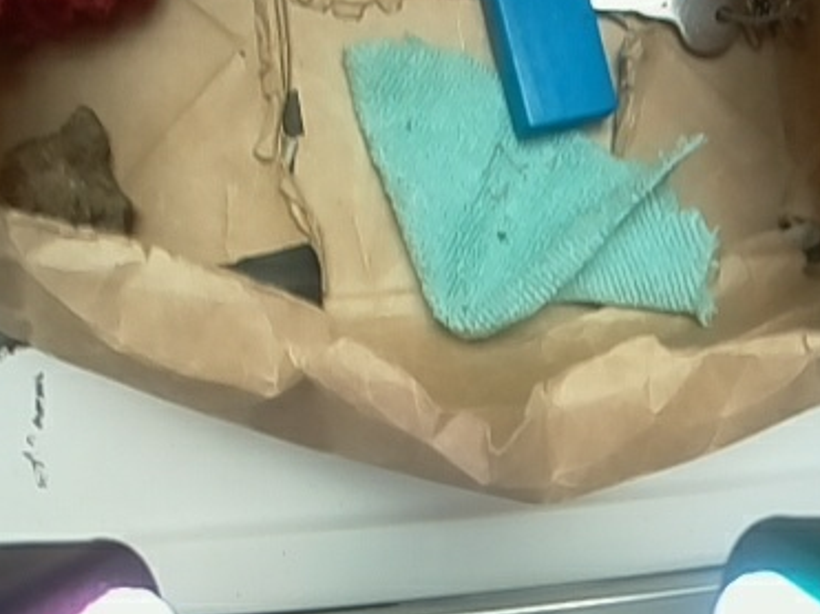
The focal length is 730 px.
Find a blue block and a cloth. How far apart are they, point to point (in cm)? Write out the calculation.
Blue block: pixel (542, 23), depth ~ 21.3 cm
Cloth: pixel (524, 197), depth ~ 22.0 cm
Difference in the image plane ~ 5.1 cm
Depth difference = 22.0 - 21.3 = 0.7 cm
Straight-line distance = sqrt(difference in the image plane**2 + depth difference**2) = sqrt(5.1**2 + 0.7**2) = 5.1 cm
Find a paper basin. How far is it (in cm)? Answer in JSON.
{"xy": [416, 418], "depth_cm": 10.0}
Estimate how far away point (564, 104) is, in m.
0.212
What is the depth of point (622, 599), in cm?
23.4
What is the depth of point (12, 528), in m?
0.226
